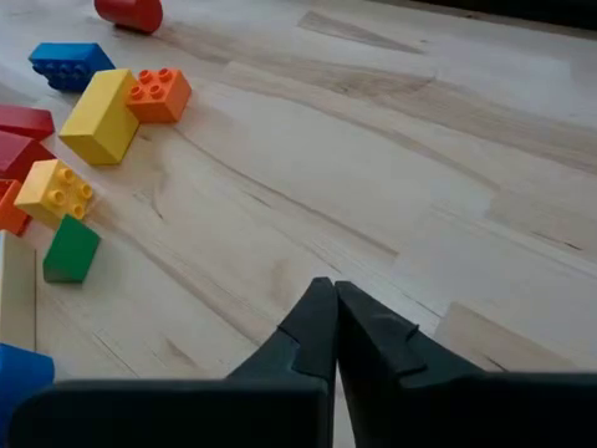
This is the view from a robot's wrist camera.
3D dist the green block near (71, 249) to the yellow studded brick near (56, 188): 4.2 centimetres.
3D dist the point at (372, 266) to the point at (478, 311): 5.0 centimetres.
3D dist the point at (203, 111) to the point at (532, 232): 21.5 centimetres.
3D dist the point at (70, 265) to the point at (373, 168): 17.7 centimetres.
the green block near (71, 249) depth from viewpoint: 22.7 centimetres.
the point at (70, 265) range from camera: 22.6 centimetres.
